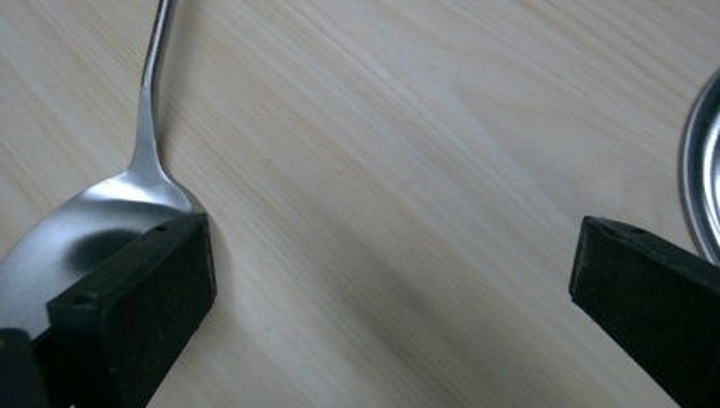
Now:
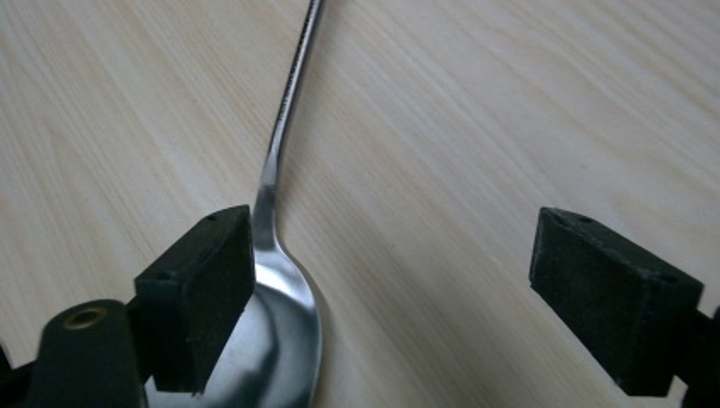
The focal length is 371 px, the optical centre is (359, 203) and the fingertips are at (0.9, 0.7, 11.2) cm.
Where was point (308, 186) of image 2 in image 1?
[189, 118]
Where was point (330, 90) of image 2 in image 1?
[205, 32]
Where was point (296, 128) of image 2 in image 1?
[171, 66]
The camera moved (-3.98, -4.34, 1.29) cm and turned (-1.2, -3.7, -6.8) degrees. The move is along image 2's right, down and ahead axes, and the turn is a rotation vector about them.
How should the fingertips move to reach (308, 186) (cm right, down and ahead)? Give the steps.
In image 1: (189, 118)
Lens distortion: small
Without the rotation = (189, 118) rotated by (1.2, 3.7, 6.8) degrees = (228, 94)
Parallax in y = 94 - 186 = -92 px
Pixels from centre = 94 - 203 = -109 px
Depth = (focal length * move down - pixels from centre * move ahead) / parallax = (371 * (-4.34) - (-109) * 1.29) / (-92) = (-1610.14 - (-140.61)) / (-92) = -1469.53 / (-92) = 16.0 cm
Right of the camera = (x - centre x) * depth / focal length = (308 - 359) * 16.0 / 371 = -2.2 cm
Down from the camera = (y - centre y) * depth / focal length = (186 - 203) * 16.0 / 371 = -0.7 cm
From the fingertips = (right, down, depth) - fingertips = (-2.2, -0.7, 16.0) - (0.9, 0.7, 11.2) = (-3.1, -1.4, 4.8) cm
Between the fingers? no
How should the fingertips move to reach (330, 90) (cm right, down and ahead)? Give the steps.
In image 1: (205, 32)
Lens distortion: small
Without the rotation = (205, 32) rotated by (1.2, 3.7, 6.8) degrees = (252, 11)
Parallax in y = 11 - 90 = -79 px
Pixels from centre = 11 - 203 = -192 px
Depth = (focal length * move down - pixels from centre * move ahead) / parallax = (371 * (-4.34) - (-192) * 1.29) / (-79) = (-1610.14 - (-247.68)) / (-79) = -1362.46 / (-79) = 17.2 cm
Right of the camera = (x - centre x) * depth / focal length = (330 - 359) * 17.2 / 371 = -1.3 cm
Down from the camera = (y - centre y) * depth / focal length = (90 - 203) * 17.2 / 371 = -5.2 cm
From the fingertips = (right, down, depth) - fingertips = (-1.3, -5.2, 17.2) - (0.9, 0.7, 11.2) = (-2.2, -5.9, 6.0) cm
Between the fingers? no
